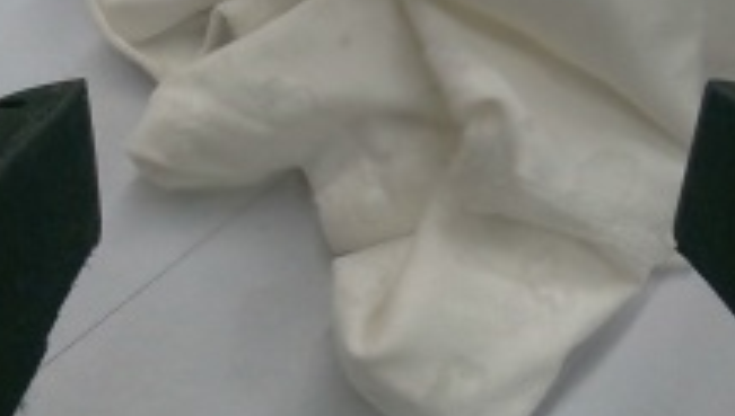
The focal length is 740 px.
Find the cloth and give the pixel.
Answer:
[472, 72]

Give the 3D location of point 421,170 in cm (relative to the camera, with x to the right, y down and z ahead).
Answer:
(1.4, -1.0, 19.5)

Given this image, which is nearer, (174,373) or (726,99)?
(726,99)

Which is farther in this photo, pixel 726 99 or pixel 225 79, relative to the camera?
pixel 225 79

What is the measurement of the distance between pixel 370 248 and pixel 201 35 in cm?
8.6

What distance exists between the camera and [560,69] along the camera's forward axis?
185 millimetres

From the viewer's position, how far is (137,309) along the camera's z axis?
18.4 centimetres

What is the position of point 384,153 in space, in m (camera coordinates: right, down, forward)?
(0.004, -0.014, 0.195)

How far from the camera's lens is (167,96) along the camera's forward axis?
0.589 feet

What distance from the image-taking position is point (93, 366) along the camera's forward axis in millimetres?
175

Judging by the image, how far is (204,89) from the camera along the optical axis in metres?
0.179

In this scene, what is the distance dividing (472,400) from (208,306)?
7.0 centimetres

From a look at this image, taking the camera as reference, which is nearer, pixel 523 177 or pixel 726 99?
pixel 726 99

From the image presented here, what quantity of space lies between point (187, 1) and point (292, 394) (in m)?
0.117

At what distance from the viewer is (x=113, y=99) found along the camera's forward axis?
0.214 m

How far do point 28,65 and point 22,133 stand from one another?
0.500ft

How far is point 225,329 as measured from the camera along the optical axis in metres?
0.185

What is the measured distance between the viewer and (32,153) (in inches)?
3.15
